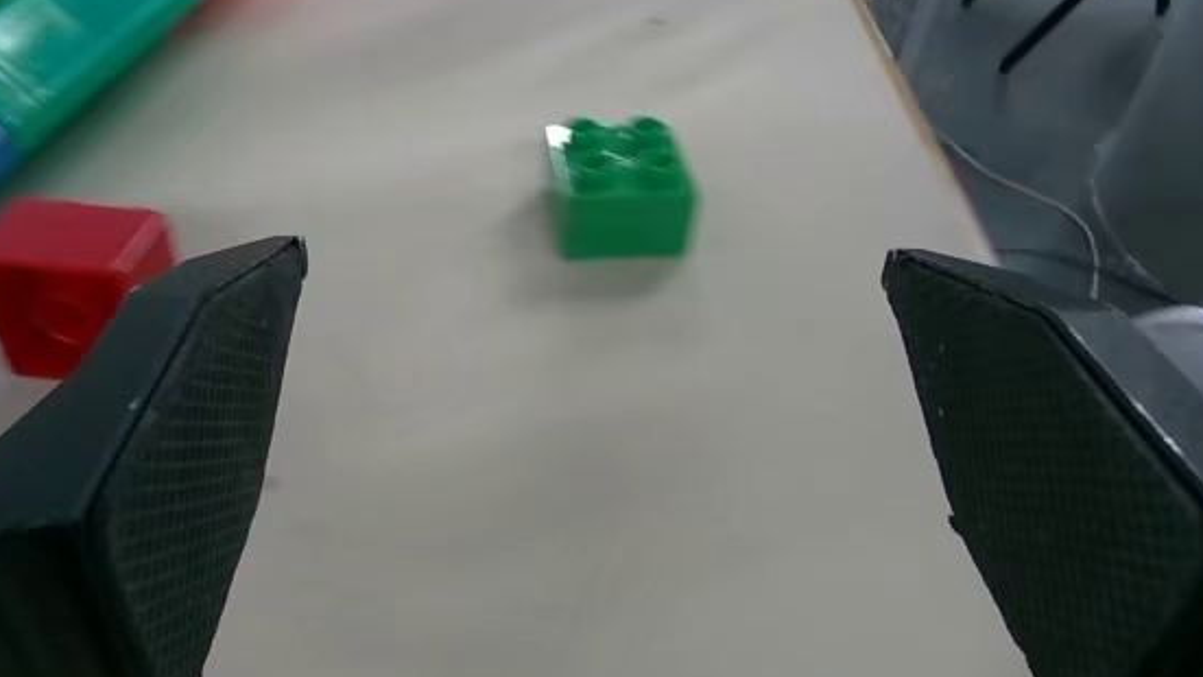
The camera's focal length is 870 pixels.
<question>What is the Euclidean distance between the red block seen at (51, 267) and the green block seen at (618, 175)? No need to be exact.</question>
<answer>12cm.</answer>
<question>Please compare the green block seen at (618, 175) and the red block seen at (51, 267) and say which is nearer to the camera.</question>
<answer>The red block.</answer>
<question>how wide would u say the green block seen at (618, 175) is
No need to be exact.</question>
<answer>3cm.</answer>
